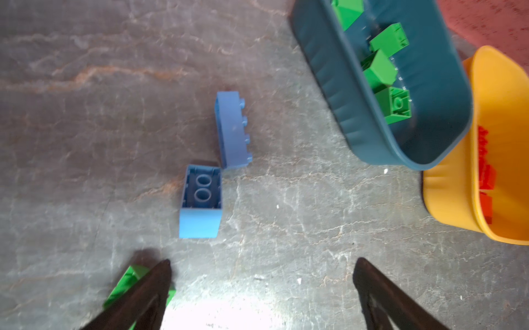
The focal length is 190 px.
> From the camera's view, which side of the green lego at [390, 40] faces away from the blue brick at [232, 121], left or right, so a sideways reach there won't hit the blue brick at [232, 121]?
[a] right
[b] left
[a]
> In which direction, left or right, would the green lego at [390, 40] travel across the frame if it were brought toward the middle?
[a] right
[b] left
[b]
> Sweeping sideways from the photo's centre, which direction gets you to the orange-yellow plastic tub at [452, 196] before you hit the edge, left or right?
[a] left
[b] right
[b]
> Which statement about distance from the camera is false: the green lego at [390, 40] is nearer or the blue brick at [232, 121] is nearer?
[a] the blue brick is nearer
[b] the green lego is nearer
[b]
